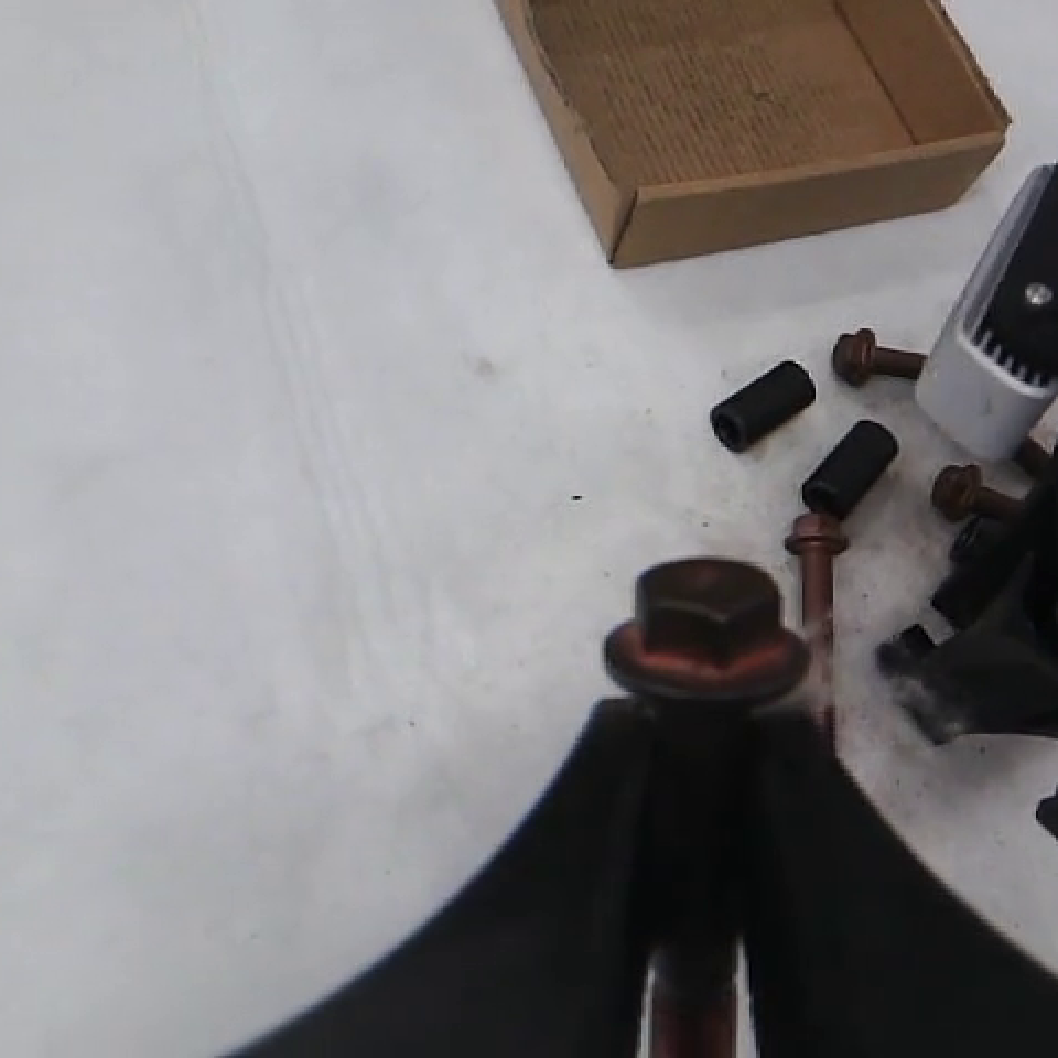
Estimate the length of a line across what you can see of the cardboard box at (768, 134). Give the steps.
Physical size ≈ 16.9 cm
Edge pixels: (552, 134), (1006, 134)
Size in the image = 1006 - 552 = 454 px
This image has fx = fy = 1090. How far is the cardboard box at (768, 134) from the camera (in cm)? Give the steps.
Distance = focal length × physical size / size in the image = 1090 × 16.9 / 454 = 40.6 cm
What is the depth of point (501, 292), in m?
0.37
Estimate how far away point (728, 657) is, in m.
0.10
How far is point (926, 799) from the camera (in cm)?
32.6
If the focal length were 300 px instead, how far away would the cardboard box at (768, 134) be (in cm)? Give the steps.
Distance = focal length × physical size / size in the image = 300 × 16.9 / 454 = 11.2 cm
